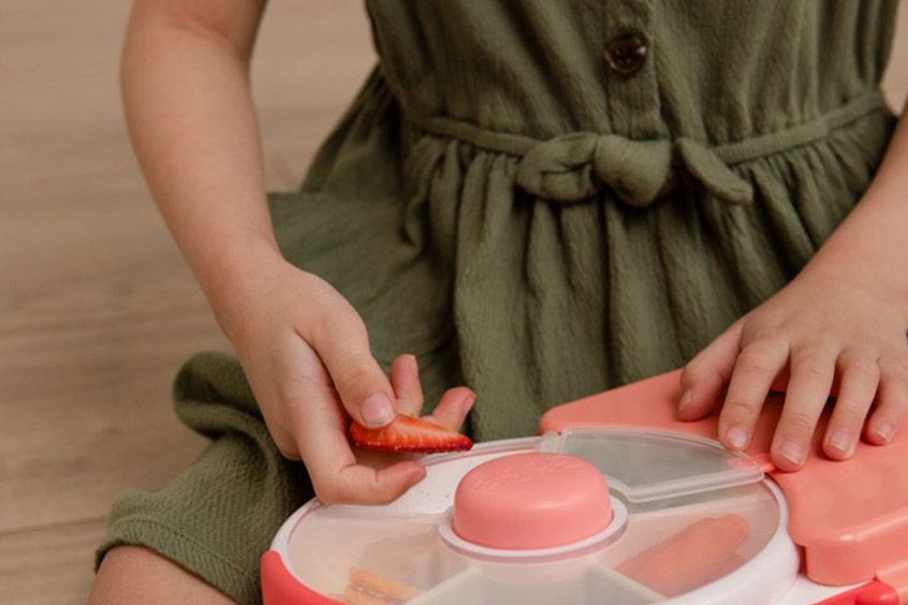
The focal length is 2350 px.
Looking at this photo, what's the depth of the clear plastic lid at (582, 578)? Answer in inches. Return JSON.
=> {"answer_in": 30}
